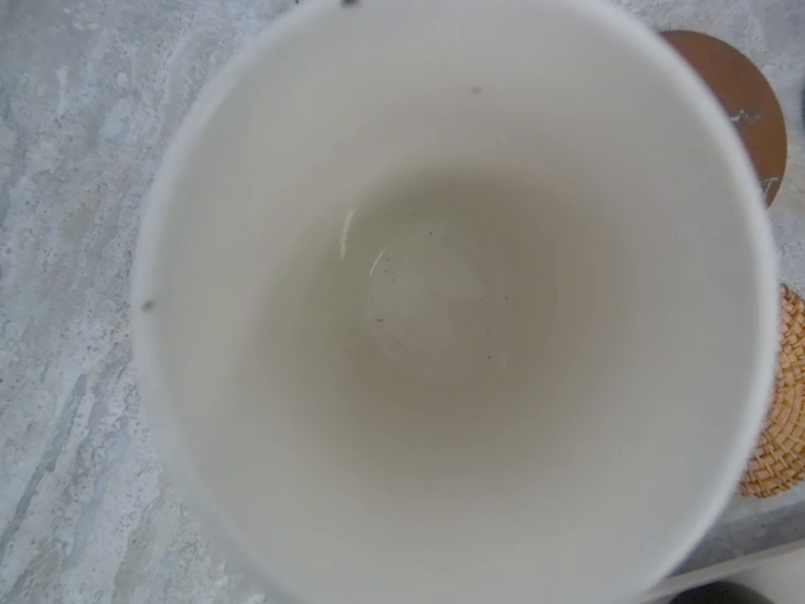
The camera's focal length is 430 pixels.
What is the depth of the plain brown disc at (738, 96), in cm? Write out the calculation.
Actual span ≈ 8.3 cm
Edges: (699, 33), (784, 170)
Apparent span = sqrt((784 - 699)^2 + (170 - 33)^2) = 161 px
Distance = focal length * actual span / apparent span = 430 * 8.3 / 161 = 22.2 cm
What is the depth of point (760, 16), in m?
0.25
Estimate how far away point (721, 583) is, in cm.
20.7
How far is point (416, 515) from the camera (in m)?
0.08
